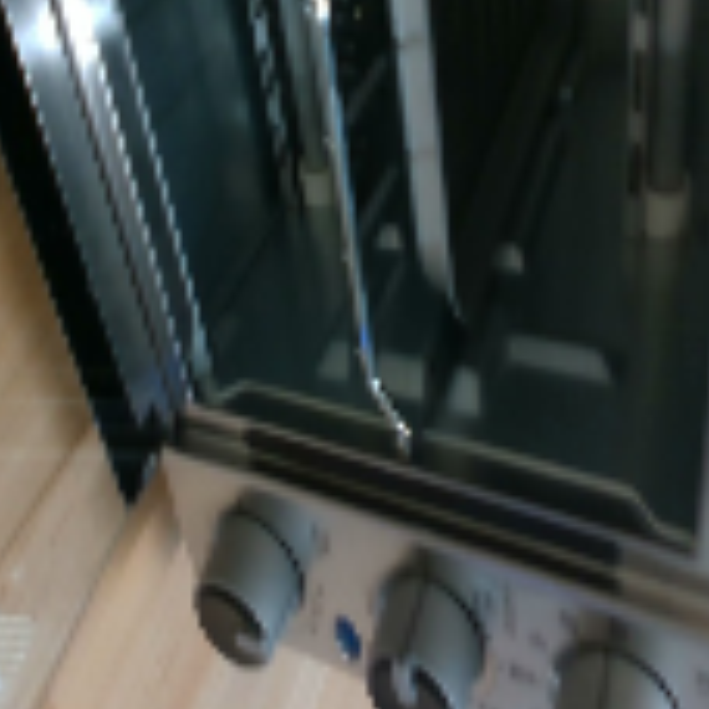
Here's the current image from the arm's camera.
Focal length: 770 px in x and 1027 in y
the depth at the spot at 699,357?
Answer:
Somewhere near 9.2in.
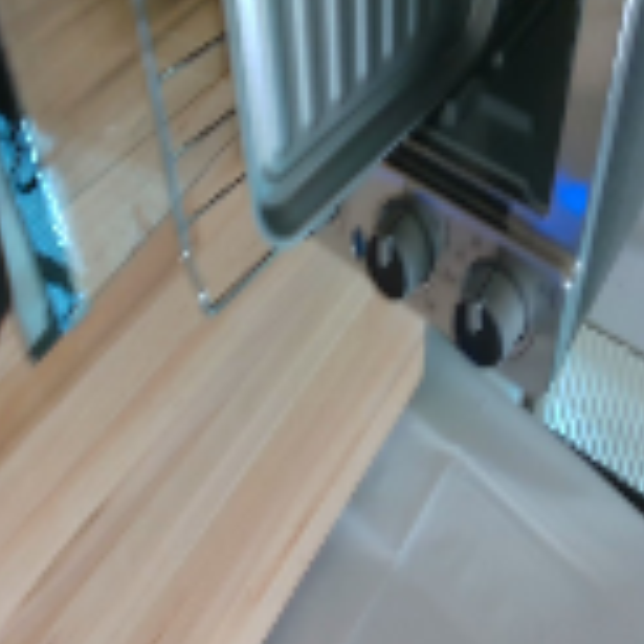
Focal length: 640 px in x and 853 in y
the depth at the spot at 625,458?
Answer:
Somewhere near 42.8in.
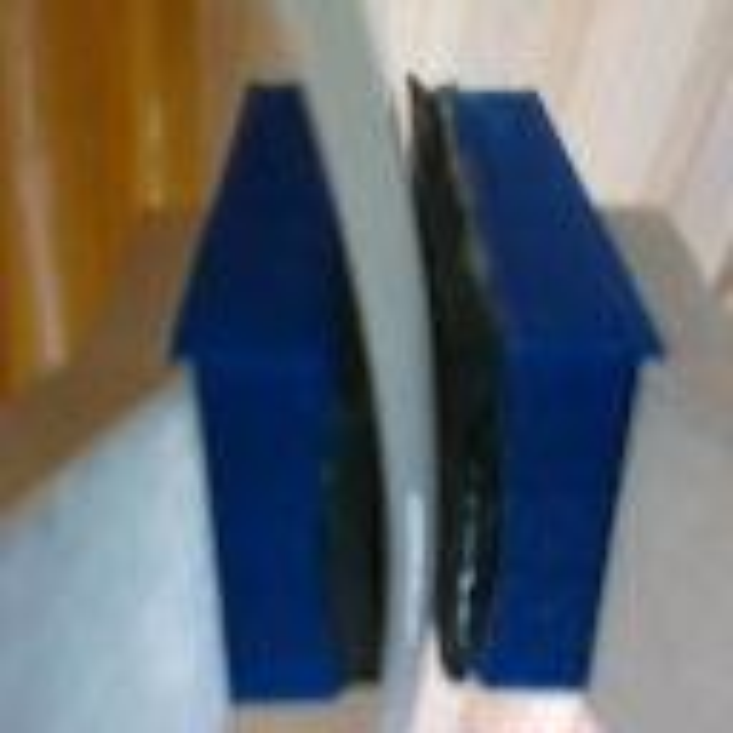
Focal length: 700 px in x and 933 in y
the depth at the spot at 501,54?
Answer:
Somewhere near 16.1in.
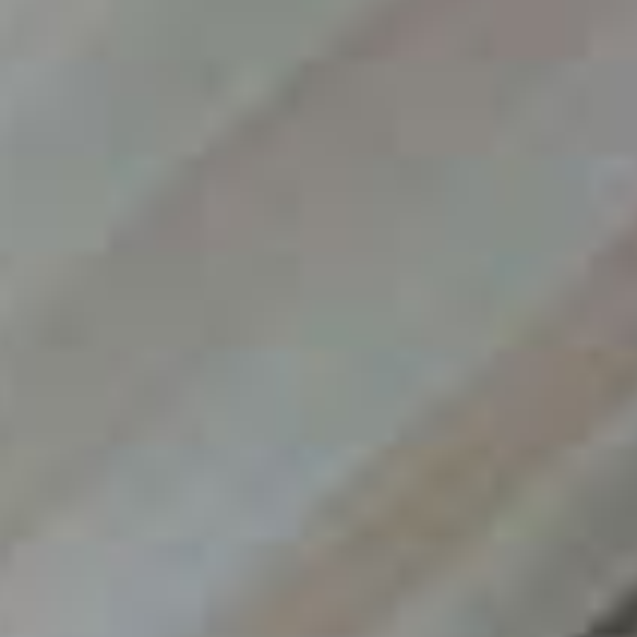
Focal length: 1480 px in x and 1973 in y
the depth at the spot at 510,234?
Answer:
Somewhere near 11.5in.
